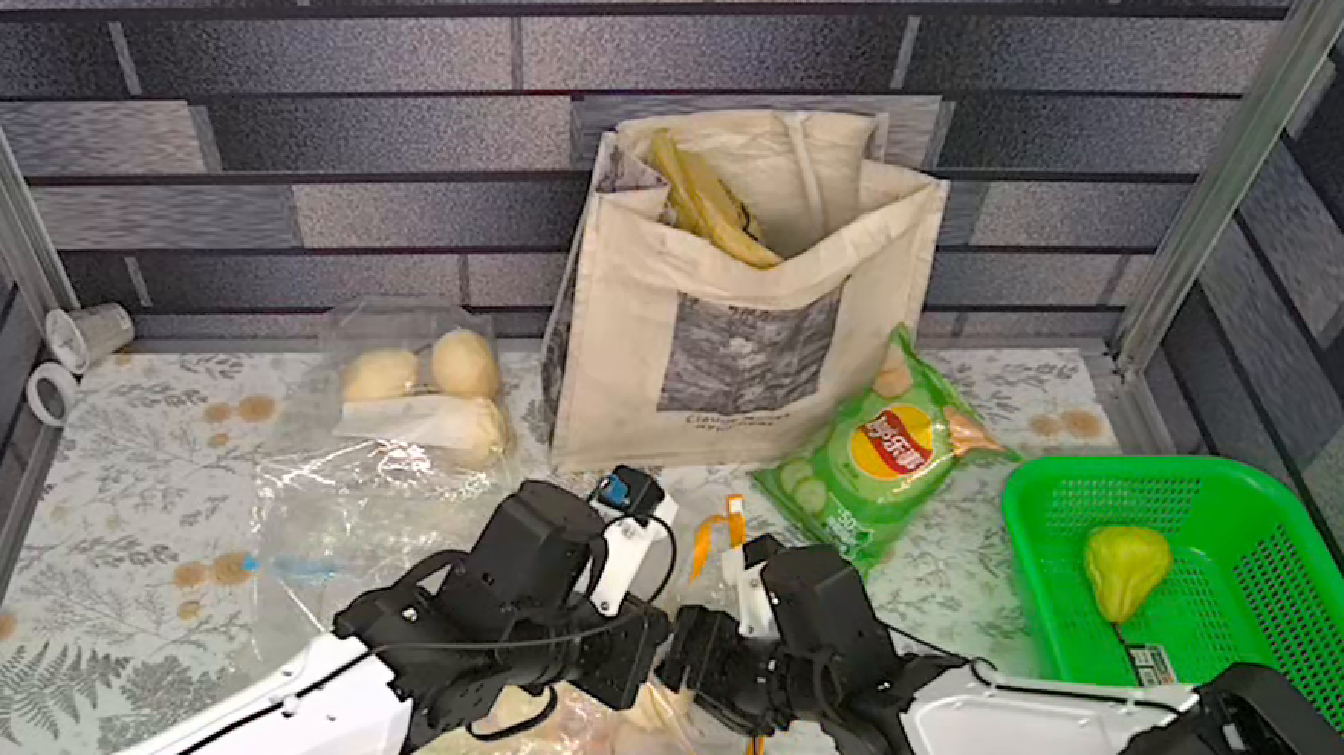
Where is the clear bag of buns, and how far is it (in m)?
(424, 381), 1.139 m
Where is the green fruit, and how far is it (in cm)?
(1123, 563), 98.8 cm
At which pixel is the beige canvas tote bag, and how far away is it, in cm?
(728, 283), 90.2 cm
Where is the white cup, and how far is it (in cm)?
(77, 335), 116.9 cm
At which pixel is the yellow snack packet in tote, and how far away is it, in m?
(699, 200), 0.974 m
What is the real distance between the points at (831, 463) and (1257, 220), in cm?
48.5
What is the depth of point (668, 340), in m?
0.996
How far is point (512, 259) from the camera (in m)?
1.191
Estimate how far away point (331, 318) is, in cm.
123.4
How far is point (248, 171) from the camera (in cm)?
110.7
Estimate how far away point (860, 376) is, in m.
1.053
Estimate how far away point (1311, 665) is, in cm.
93.5
